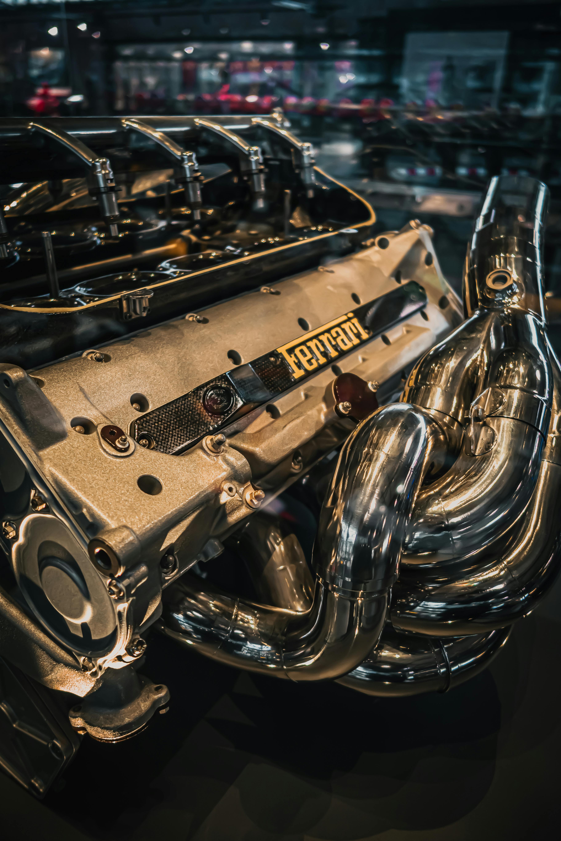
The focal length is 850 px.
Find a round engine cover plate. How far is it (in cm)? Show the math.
Location: (63, 586)
Edge pixels: (26, 517), (102, 655)
Span in pixels = √((102 - 26)² + (655 - 517)²) = 158 px
Physical span ≈ 12.2 cm
Depth = focal length · physical span / span in pixels = 850 · 12.2 / 158 = 65.6 cm
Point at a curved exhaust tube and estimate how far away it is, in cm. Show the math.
Location: (337, 563)
Edge pixels: (241, 666), (438, 426)
Span in pixels = √((438 - 241)² + (666 - 426)²) = 310 px
Physical span ≈ 25.6 cm
Depth = focal length · physical span / span in pixels = 850 · 25.6 / 310 = 70.2 cm
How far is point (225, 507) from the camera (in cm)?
69.1
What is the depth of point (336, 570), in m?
0.678
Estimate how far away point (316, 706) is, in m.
0.866
